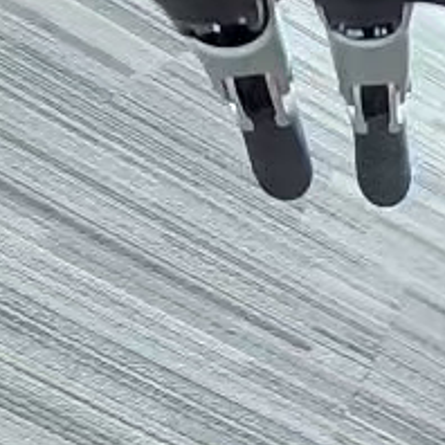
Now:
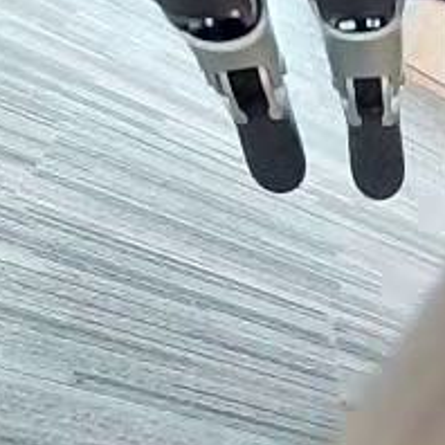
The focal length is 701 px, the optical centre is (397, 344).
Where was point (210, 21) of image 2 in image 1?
on the gripper
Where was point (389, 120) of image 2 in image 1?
on the gripper
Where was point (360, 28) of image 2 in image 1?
on the gripper
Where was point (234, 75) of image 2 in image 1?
on the gripper
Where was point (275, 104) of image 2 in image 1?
on the gripper
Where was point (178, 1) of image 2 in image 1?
on the gripper
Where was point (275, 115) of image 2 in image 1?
on the gripper
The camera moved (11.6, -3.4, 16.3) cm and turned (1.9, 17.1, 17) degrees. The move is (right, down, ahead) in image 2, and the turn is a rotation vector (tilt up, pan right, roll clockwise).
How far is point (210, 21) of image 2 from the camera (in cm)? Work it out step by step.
Match in image 1: it moves with the camera, so can't triangulate
Depth by eye ≈ 11.2 cm
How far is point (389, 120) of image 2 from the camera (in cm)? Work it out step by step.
Match in image 1: it moves with the camera, so can't triangulate
Depth by eye ≈ 18.1 cm
